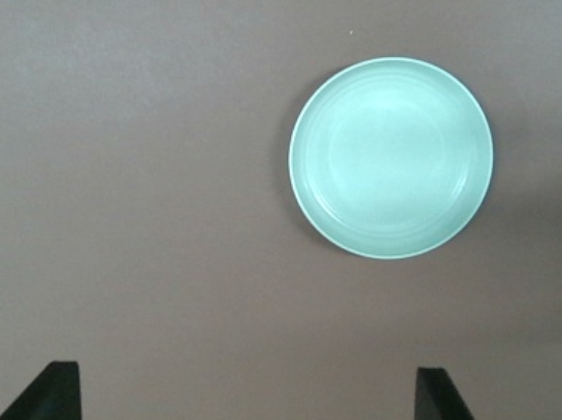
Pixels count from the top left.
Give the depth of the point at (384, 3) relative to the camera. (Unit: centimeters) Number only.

51.6

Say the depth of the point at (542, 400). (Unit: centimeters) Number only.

58.2

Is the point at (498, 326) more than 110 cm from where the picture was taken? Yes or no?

no

